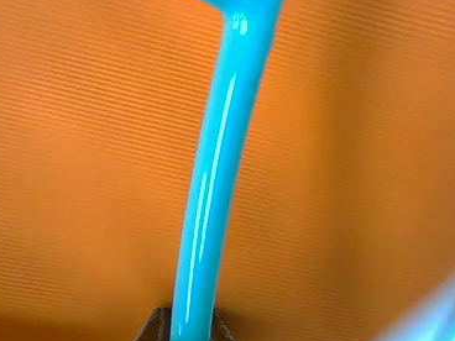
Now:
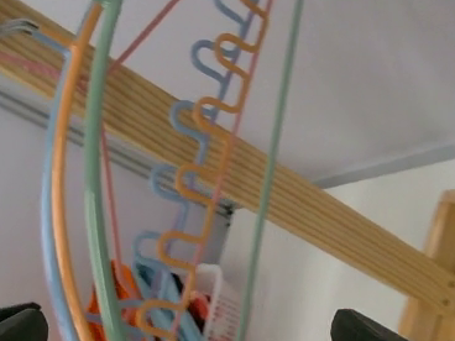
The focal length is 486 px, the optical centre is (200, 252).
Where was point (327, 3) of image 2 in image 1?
out of view
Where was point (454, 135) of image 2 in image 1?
out of view
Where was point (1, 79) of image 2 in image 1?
out of view
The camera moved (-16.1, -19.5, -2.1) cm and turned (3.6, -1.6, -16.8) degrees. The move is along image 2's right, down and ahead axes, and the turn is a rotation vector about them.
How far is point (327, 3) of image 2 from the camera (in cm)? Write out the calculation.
In image 1: out of view, so can't triangulate
Depth by eye ≈ 50.0 cm
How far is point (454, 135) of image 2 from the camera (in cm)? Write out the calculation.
In image 1: out of view, so can't triangulate
Depth by eye ≈ 64.1 cm
